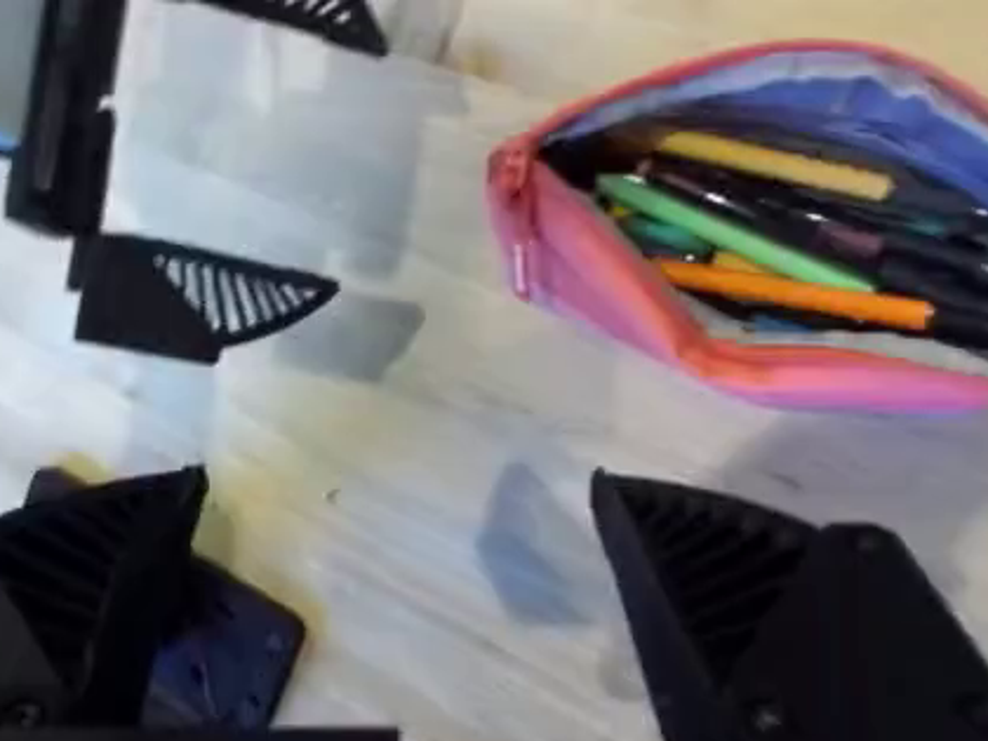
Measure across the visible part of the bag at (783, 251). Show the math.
Real span ~ 11.8 cm
Opposite edges: (720, 389), (877, 47)
Span in the image = sqrt((877 - 720)**2 + (389 - 47)**2) = 376 px
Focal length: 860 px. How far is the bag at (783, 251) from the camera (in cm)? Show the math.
Depth = focal length * real span / span in the image = 860 * 11.8 / 376 = 27.0 cm
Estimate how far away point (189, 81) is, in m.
0.494
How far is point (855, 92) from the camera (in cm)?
27.9
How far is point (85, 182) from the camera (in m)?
0.303
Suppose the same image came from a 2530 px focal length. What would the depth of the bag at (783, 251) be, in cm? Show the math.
Depth = focal length * real span / span in the image = 2530 * 11.8 / 376 = 79.4 cm
